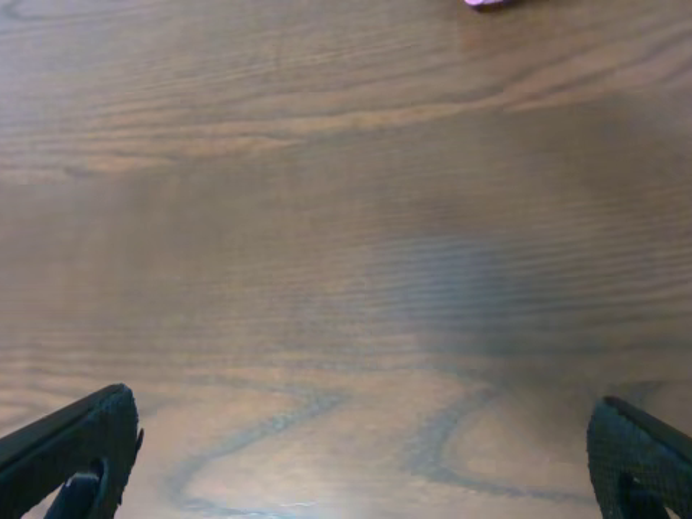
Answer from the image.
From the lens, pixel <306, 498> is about 9.4 inches away.
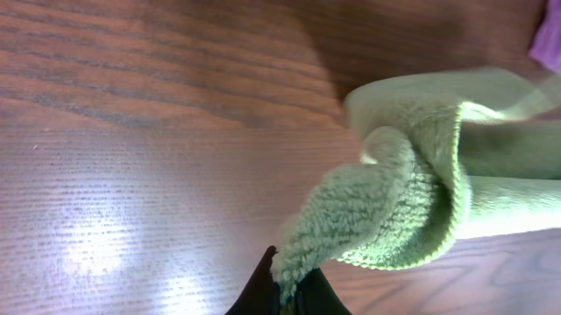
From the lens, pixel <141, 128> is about 7.8 inches away.
